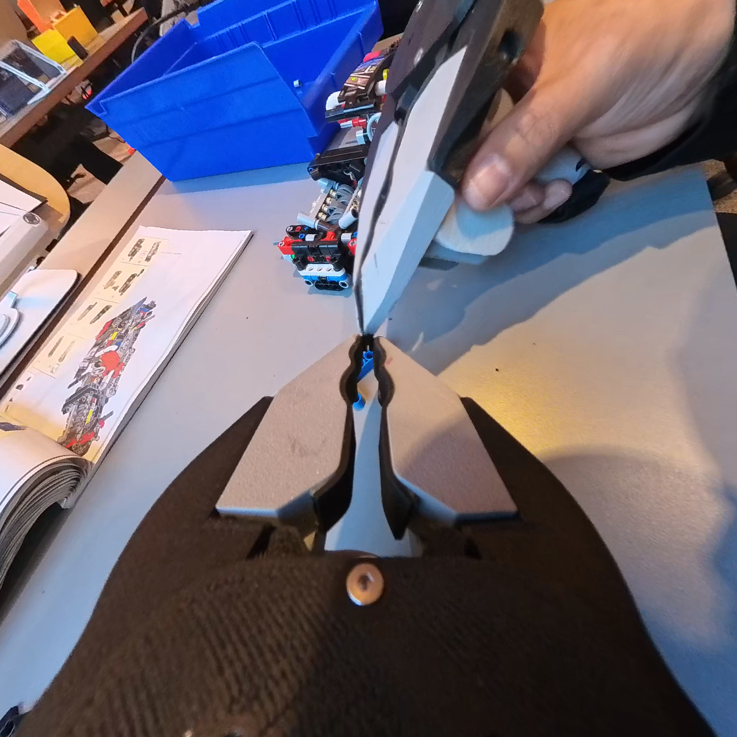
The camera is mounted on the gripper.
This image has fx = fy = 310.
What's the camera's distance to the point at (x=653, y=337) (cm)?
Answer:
14.9 cm
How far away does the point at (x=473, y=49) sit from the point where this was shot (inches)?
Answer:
3.8 in
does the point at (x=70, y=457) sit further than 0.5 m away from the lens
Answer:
no
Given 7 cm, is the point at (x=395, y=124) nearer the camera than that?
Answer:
no
